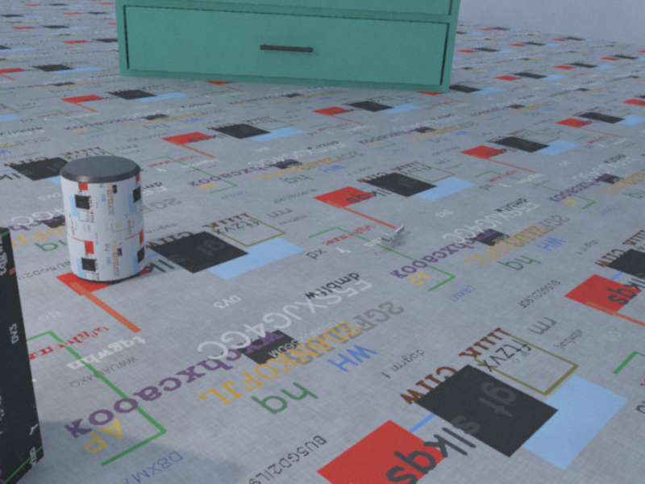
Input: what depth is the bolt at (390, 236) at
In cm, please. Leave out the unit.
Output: 76.2
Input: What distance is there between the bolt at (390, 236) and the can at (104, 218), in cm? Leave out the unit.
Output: 31.7
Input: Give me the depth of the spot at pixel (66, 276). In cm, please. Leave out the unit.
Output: 66.0
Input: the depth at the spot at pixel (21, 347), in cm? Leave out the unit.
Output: 39.3
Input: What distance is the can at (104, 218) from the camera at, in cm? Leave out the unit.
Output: 61.9
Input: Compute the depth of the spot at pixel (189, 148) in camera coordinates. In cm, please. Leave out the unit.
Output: 107.9
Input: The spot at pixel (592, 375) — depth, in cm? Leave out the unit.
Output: 55.1
